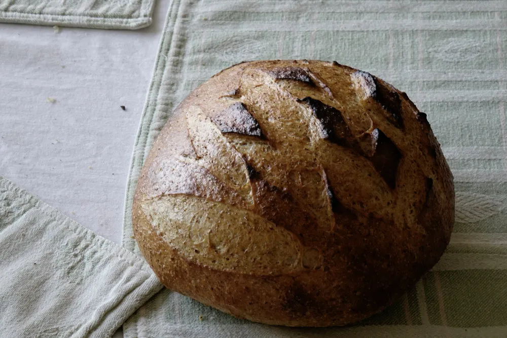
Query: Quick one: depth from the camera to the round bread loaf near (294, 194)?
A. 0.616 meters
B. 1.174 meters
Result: A
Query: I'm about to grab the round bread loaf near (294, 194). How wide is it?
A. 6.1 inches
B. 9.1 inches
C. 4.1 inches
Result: B
